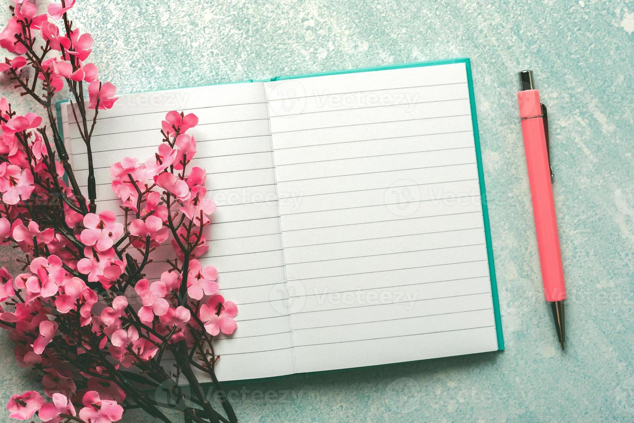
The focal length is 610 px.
Measured along its longest side, the pink pen @ (542, 197) is about 0.144 m.
End to end, the pen clip @ (547, 138) spans about 0.042 m.
A grasp on the pink pen @ (542, 197) requires a jaw opening of about 0.010 m.
